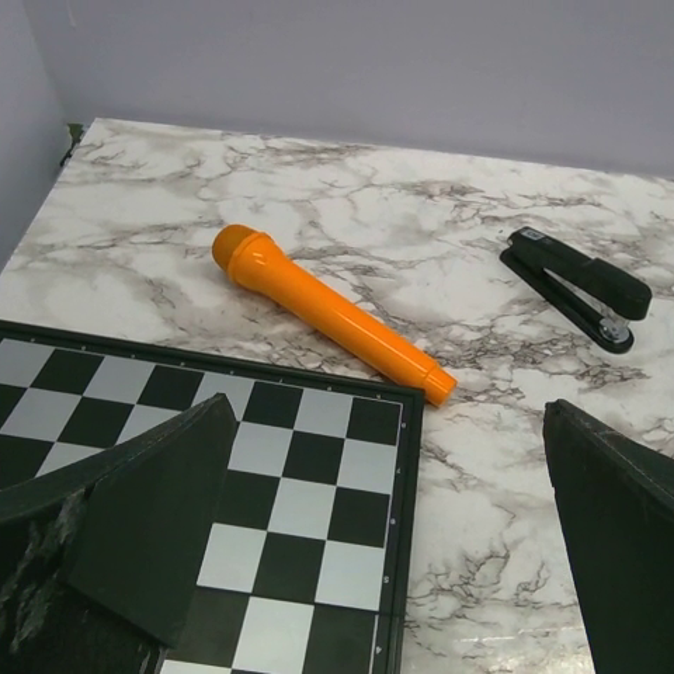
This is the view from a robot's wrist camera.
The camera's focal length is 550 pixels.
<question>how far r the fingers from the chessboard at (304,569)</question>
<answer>Close to 8.2 in.</answer>
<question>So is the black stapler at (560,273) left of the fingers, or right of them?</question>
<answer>right</answer>
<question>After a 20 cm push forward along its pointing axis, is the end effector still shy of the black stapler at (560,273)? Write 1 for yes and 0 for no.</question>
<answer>1</answer>
